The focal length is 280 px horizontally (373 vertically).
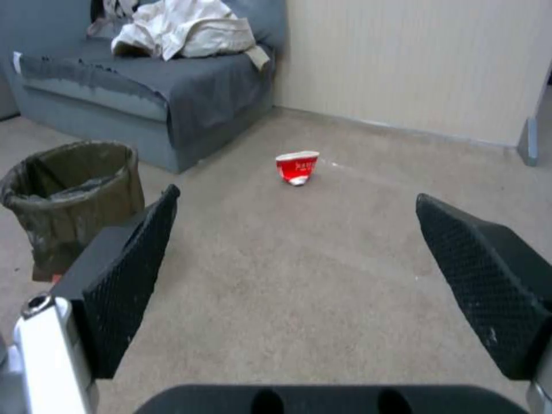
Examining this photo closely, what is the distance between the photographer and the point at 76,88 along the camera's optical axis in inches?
48.73

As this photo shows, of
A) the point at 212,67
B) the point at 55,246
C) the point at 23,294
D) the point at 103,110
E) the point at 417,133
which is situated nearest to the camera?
the point at 55,246

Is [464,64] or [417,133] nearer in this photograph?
[464,64]

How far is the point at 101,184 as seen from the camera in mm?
533

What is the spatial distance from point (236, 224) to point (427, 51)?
1.011m

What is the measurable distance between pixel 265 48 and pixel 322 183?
2.258 ft

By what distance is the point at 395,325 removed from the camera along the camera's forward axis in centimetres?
60.2

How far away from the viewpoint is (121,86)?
3.509ft

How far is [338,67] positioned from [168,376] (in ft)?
4.192

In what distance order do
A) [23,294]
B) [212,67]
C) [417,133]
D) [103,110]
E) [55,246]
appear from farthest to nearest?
[417,133]
[103,110]
[212,67]
[23,294]
[55,246]

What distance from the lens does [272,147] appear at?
1.265 metres

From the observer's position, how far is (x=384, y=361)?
0.546 m

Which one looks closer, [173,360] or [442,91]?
[173,360]

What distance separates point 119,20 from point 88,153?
1.372m

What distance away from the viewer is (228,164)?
1.169 m

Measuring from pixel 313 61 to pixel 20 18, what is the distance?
1.593 meters

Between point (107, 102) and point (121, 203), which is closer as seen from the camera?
point (121, 203)

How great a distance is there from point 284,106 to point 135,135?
2.655 ft

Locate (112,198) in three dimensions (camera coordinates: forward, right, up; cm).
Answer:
(55.6, -32.7, 1.8)

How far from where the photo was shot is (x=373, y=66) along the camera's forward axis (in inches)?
52.25

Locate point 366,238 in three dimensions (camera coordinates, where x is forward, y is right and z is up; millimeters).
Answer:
(813, 260, -62)

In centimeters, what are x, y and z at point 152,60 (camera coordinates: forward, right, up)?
(120.6, -54.0, 48.5)

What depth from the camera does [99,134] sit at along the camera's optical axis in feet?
4.315
